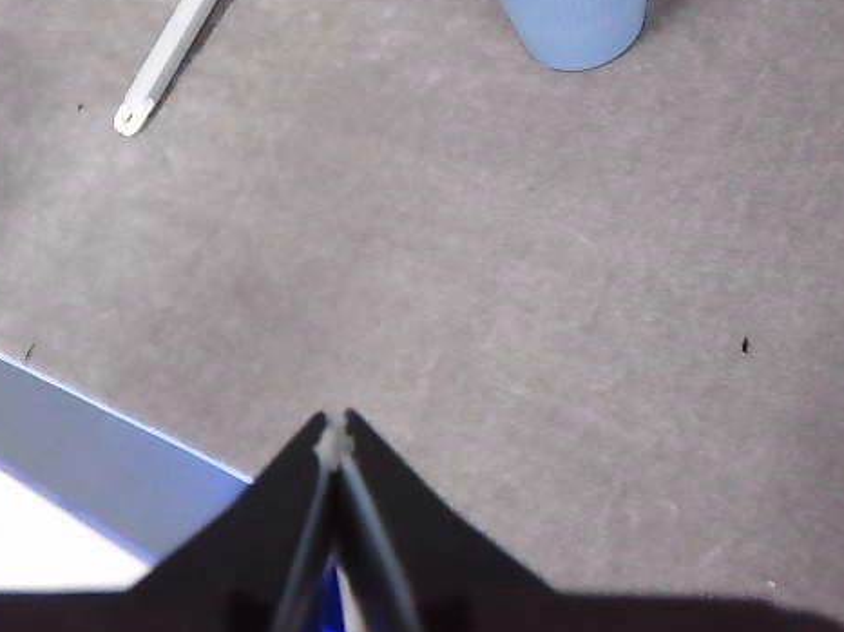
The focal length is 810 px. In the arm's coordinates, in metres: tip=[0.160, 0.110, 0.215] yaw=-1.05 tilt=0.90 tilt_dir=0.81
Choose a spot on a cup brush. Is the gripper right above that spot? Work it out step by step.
Cup brush: pixel (198, 6)
Where the gripper would land: (520, 584)
Error right in the picture: about -0.154 m
Error up in the picture: about 0.323 m
Picture right, in the arm's axes = (cos(yaw), sin(yaw)) = (cos(-1.05), sin(-1.05)) = (0.498, -0.867)
Picture up, in the arm's axes = (-sin(yaw), cos(yaw)) = (0.867, 0.498)
Move = error right * picture right + error up * picture up = -0.154 * (0.498, -0.867) + 0.323 * (0.867, 0.498) = (0.203, 0.294) m
New position = tip + move = (0.160, 0.110) + (0.203, 0.294) = (0.363, 0.404) m
Distance to move = sqrt(0.203^2 + 0.294^2) = 0.357 m
Lined up (within 0.02 m)? 0.357 >= 0.02, so no
